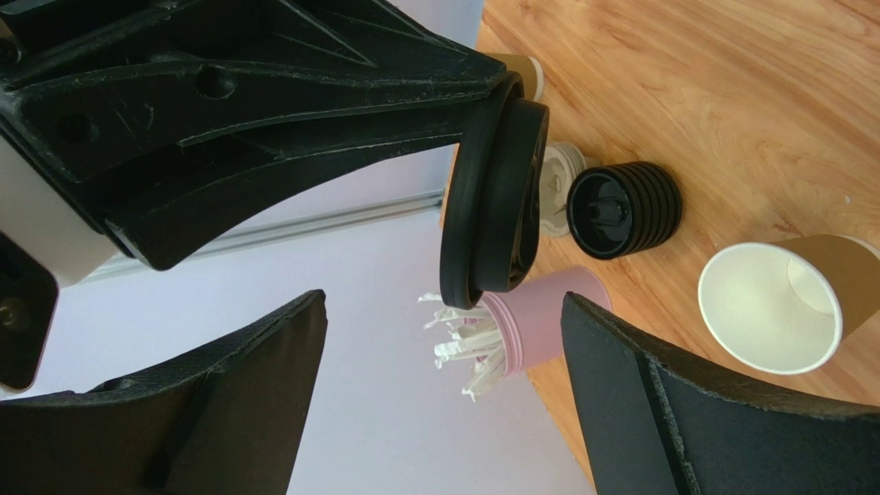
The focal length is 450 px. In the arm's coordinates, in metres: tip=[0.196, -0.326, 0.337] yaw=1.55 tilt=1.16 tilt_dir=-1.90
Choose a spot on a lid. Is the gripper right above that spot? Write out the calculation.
Lid: pixel (493, 196)
Spot straight below the gripper: right of the picture
Error right in the picture: about 0.002 m
Error up in the picture: about 0.040 m
Picture right, in the arm's axes = (cos(yaw), sin(yaw)) = (cos(1.55), sin(1.55)) = (0.021, 1.000)
Picture up, in the arm's axes = (-sin(yaw), cos(yaw)) = (-1.000, 0.021)
Move = error right * picture right + error up * picture up = 0.002 * (0.021, 1.000) + 0.040 * (-1.000, 0.021) = (-0.040, 0.003) m
Target = tip + move = (0.196, -0.326) + (-0.040, 0.003) = (0.156, -0.323) m
Length of the move = sqrt((-0.040)^2 + 0.003^2) = 0.040 m
Lined up (within 0.02 m)? 0.040 >= 0.02, so no
